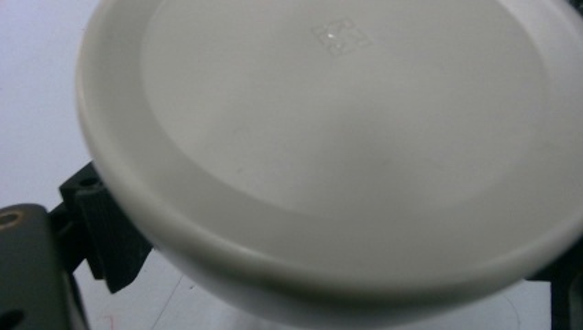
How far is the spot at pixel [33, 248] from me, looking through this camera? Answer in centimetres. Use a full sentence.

The distance between the lens and the spot at pixel [33, 248] is 6.5 cm.

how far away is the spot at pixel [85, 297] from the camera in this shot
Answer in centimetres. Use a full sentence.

The z-distance from the camera to the spot at pixel [85, 297] is 16.8 cm.

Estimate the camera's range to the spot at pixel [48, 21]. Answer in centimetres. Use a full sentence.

The spot at pixel [48, 21] is at a depth of 27.5 cm.

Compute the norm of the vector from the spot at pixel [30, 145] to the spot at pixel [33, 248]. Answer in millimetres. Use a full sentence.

Measured point to point, the spot at pixel [30, 145] and the spot at pixel [33, 248] are 200 mm apart.

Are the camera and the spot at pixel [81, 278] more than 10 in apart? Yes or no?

no

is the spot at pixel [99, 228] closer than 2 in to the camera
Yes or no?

no

